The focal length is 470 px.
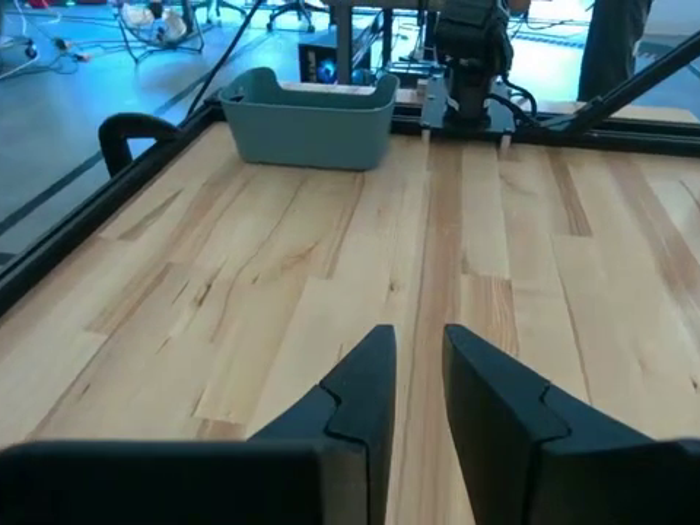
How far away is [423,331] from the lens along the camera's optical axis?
372 mm

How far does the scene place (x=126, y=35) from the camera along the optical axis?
4.275 metres

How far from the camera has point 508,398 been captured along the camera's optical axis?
68 millimetres

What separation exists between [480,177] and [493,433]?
1.768 ft

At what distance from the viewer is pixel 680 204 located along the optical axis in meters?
0.516

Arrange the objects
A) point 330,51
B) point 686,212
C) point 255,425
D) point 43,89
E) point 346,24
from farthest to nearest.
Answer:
point 43,89, point 330,51, point 346,24, point 686,212, point 255,425

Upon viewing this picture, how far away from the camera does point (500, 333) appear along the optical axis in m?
0.368

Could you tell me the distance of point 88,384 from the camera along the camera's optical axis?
341mm

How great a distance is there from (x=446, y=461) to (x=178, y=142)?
0.535m

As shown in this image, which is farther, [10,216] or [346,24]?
[10,216]

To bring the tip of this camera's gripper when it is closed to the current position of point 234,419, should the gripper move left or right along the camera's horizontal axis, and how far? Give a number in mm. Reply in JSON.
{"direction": "left", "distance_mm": 93}

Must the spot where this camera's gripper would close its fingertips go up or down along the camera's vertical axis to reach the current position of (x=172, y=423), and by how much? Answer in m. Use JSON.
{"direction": "down", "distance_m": 0.085}

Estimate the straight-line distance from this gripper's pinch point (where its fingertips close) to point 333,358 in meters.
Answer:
0.252

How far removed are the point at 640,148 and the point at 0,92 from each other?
14.347 ft

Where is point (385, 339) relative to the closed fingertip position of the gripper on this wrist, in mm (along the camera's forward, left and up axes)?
(-9, 9, 4)

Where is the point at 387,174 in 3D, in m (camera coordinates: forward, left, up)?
(0.582, -0.046, 0.109)

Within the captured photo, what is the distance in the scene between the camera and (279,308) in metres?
0.397

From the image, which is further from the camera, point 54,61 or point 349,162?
point 54,61

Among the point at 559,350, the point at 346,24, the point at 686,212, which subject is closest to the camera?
the point at 559,350

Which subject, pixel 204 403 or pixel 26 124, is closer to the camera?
pixel 204 403

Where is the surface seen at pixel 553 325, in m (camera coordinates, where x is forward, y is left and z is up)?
(0.372, -0.165, -0.051)

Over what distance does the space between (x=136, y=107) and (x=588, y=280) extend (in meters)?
3.541

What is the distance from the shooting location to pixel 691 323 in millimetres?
369

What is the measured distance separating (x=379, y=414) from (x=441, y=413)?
0.865 ft

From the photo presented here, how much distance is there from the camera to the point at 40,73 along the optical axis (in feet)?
13.012

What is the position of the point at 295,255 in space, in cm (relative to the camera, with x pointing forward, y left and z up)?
(45.4, 5.1, 0.6)

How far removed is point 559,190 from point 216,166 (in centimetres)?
42.1
